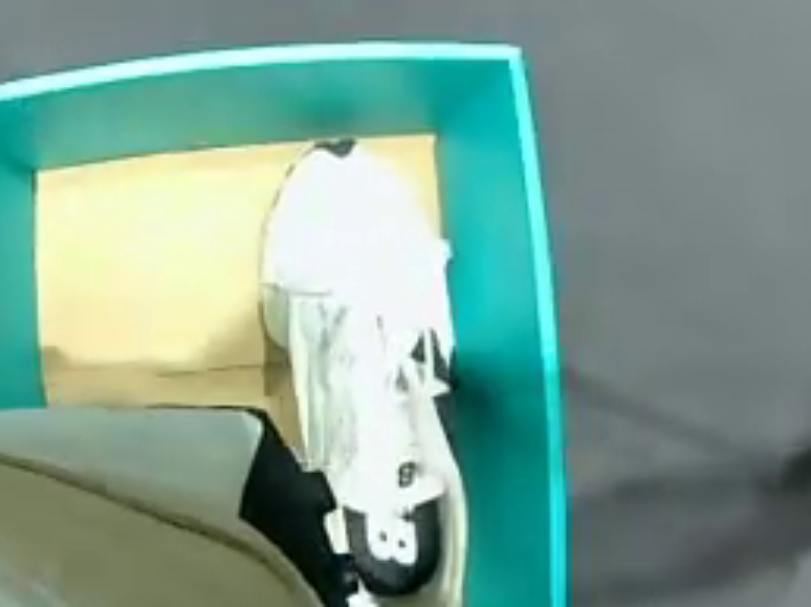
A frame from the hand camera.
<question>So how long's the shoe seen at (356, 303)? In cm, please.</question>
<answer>26.0cm</answer>
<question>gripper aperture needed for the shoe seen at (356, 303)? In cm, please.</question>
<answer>8.0cm</answer>
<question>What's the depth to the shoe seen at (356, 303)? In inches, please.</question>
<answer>13.4in</answer>
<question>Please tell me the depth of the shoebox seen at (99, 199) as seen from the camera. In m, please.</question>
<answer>0.388m</answer>
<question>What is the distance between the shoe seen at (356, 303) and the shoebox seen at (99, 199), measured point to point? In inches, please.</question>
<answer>7.6in</answer>
